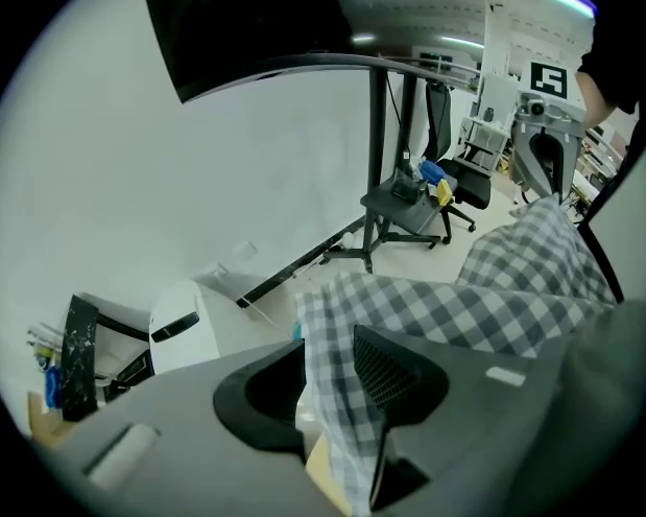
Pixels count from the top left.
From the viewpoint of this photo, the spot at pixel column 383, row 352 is 2.5 in away.
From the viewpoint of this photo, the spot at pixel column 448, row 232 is 40.3 in away.
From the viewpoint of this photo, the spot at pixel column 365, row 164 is 32.7 in away.
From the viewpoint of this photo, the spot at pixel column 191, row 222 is 19.6 in away.
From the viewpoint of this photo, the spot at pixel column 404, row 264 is 40.1 in away.
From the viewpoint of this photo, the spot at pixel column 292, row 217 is 31.0 in away.
